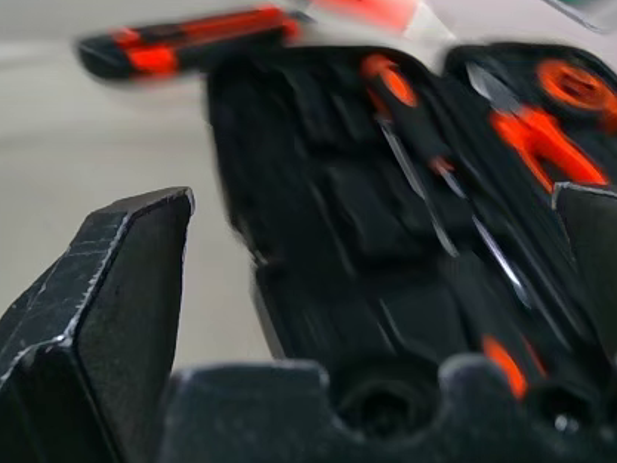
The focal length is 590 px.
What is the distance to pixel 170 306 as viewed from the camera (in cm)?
8.8

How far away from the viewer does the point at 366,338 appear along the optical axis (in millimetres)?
233

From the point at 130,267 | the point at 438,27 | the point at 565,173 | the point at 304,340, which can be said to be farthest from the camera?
the point at 438,27

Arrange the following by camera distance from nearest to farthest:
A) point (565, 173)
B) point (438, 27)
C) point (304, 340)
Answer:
point (304, 340)
point (565, 173)
point (438, 27)

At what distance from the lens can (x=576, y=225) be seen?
0.311 feet

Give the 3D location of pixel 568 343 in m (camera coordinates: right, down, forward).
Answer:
(0.110, 0.048, 0.245)

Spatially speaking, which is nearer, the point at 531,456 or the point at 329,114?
the point at 531,456

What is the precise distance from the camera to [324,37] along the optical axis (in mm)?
381

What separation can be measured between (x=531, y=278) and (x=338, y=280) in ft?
0.295

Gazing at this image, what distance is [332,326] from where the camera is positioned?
0.233 metres

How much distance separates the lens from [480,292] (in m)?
0.254

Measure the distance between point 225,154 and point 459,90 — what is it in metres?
0.146

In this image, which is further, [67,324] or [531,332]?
[531,332]

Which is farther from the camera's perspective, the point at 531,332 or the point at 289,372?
the point at 531,332

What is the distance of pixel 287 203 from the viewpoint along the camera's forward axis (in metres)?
0.266

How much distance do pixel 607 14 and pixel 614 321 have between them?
49.7 cm

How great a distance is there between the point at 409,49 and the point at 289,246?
0.681ft

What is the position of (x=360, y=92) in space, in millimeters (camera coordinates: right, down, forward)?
(29, -77, 319)

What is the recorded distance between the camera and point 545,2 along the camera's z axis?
1.561ft

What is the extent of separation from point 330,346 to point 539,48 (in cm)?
26.8

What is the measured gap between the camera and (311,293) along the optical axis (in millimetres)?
240

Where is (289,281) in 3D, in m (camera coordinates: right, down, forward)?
(-0.008, 0.020, 0.241)
